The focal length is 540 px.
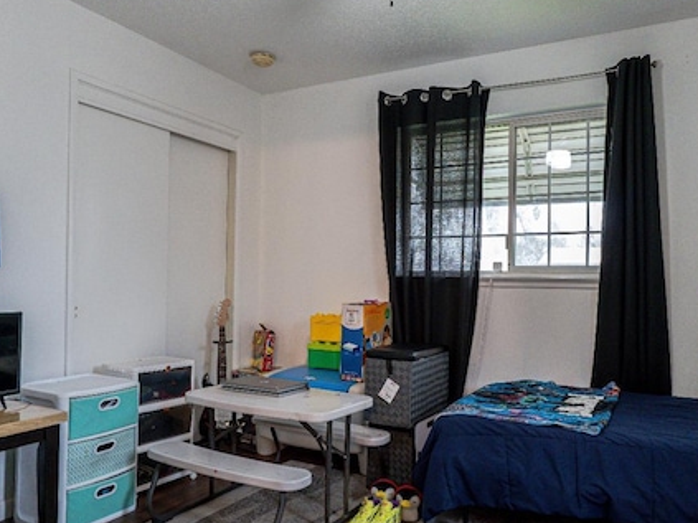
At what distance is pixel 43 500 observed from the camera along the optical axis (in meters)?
2.26

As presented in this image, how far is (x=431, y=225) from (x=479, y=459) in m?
1.57

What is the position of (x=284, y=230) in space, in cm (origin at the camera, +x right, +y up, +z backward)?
(-48, 23, -414)

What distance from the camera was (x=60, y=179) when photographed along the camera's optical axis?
9.49ft

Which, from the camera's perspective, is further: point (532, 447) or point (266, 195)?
point (266, 195)

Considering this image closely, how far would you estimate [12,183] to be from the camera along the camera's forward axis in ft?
8.85

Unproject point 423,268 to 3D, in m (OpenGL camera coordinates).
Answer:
(0.48, -0.04, -3.43)

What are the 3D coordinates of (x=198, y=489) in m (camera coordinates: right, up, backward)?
(-0.83, -1.26, -3.02)

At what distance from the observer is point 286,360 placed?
13.4 feet

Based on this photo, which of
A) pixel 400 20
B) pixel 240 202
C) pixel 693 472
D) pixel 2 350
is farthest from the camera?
pixel 240 202

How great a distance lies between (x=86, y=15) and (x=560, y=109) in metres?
2.70

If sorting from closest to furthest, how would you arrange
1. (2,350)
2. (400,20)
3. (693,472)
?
1. (693,472)
2. (2,350)
3. (400,20)

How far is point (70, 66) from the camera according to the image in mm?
2941

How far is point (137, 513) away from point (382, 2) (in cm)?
283

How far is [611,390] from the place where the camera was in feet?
8.82

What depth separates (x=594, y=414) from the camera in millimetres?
2274

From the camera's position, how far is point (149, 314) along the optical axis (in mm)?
3399

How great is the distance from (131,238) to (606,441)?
276 centimetres

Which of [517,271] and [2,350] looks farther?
[517,271]

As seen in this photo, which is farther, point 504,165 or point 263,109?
point 263,109

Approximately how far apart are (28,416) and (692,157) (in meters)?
3.41

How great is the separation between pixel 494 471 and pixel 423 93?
2.35 metres

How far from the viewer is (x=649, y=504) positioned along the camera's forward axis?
6.29 feet
